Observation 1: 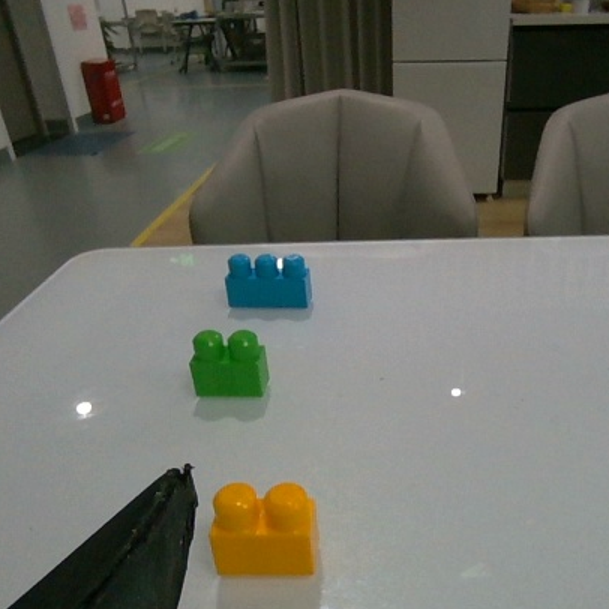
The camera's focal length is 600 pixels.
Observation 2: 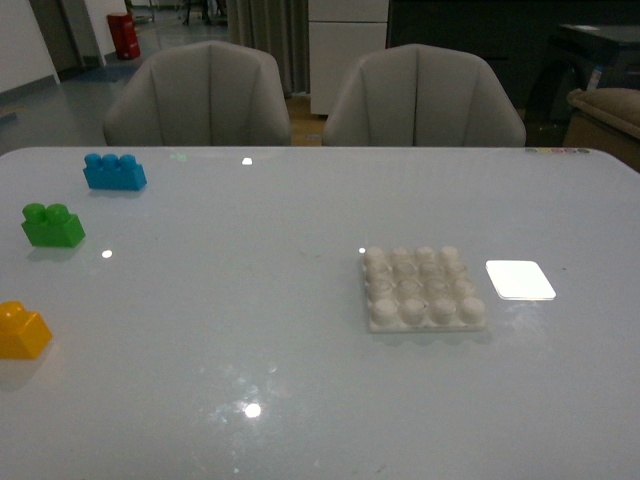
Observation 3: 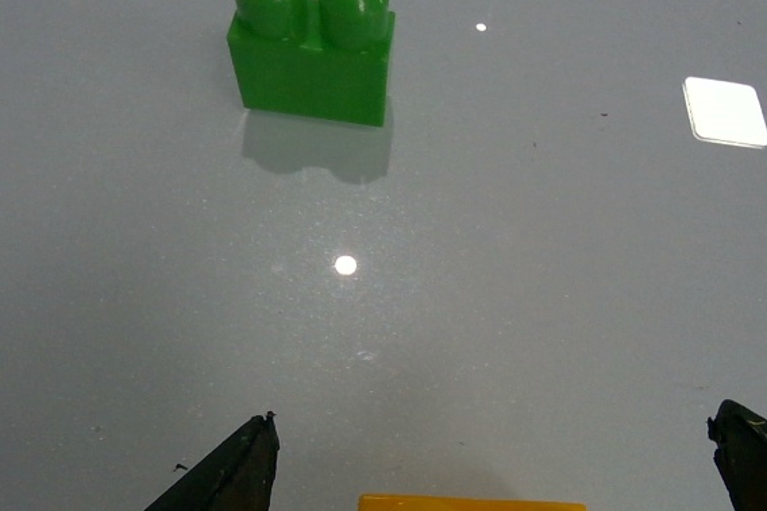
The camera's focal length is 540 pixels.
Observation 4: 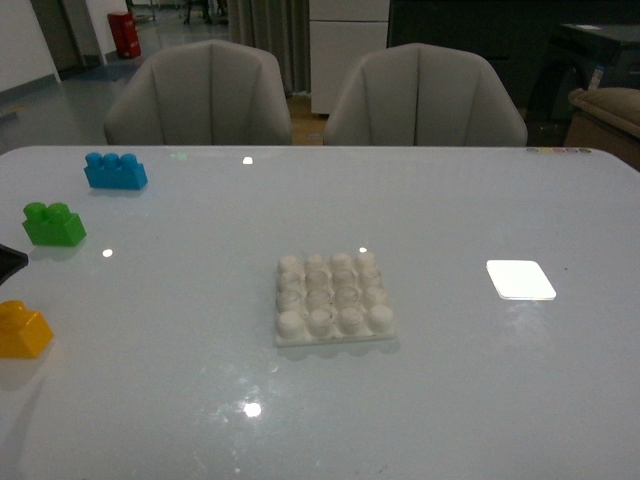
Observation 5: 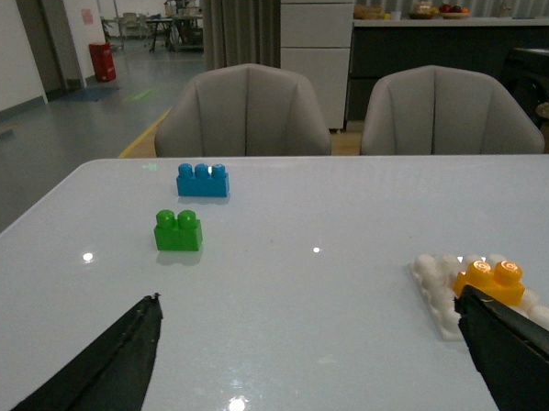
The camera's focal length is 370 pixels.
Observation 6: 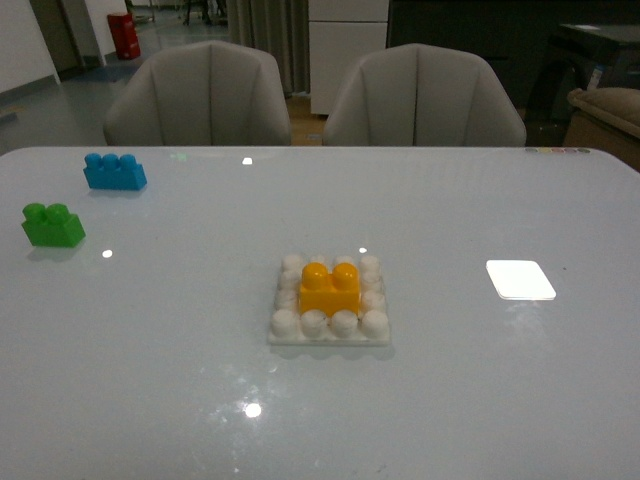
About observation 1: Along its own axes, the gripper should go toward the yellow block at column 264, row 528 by 7.1 cm to the left and 21.7 cm down.
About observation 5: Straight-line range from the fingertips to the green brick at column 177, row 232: 44.8 cm.
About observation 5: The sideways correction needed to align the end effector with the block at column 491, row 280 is 24.1 cm to the right.
